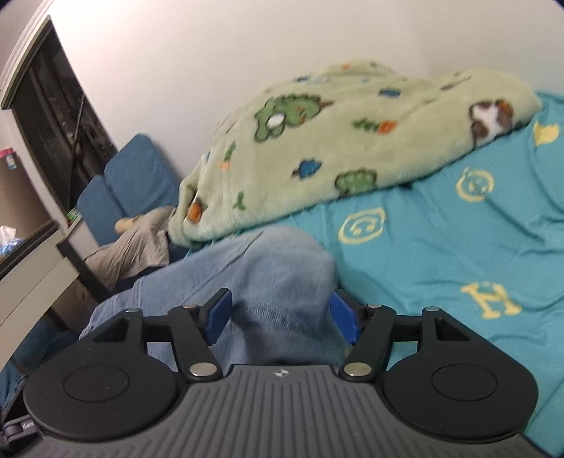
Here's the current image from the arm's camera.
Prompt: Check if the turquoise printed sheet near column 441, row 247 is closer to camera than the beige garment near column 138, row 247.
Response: Yep.

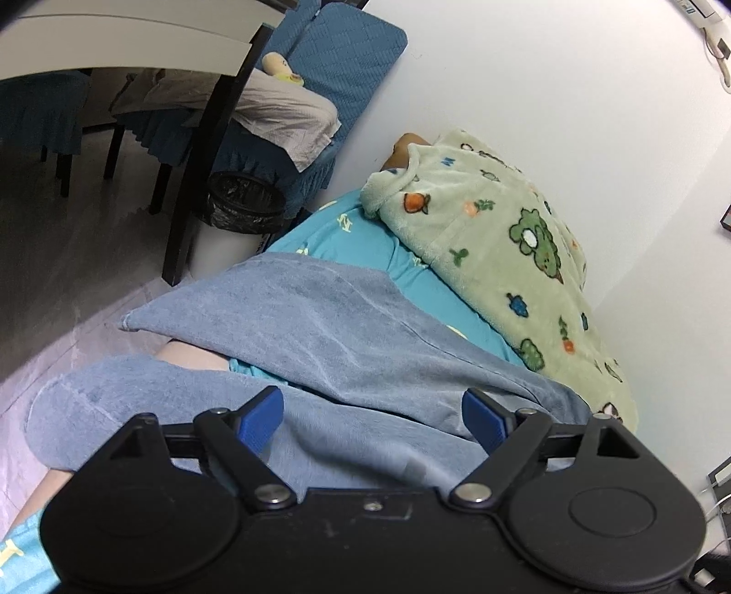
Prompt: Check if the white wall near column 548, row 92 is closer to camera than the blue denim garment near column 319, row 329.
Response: Nope.

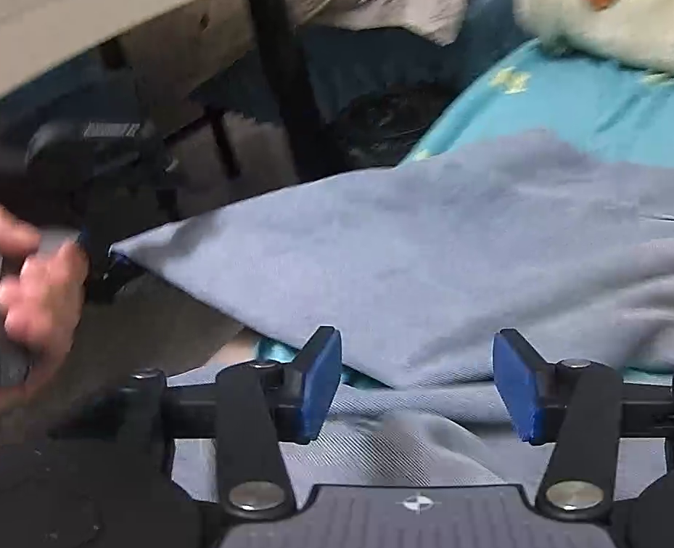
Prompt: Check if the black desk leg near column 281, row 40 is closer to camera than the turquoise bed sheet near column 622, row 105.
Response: Nope.

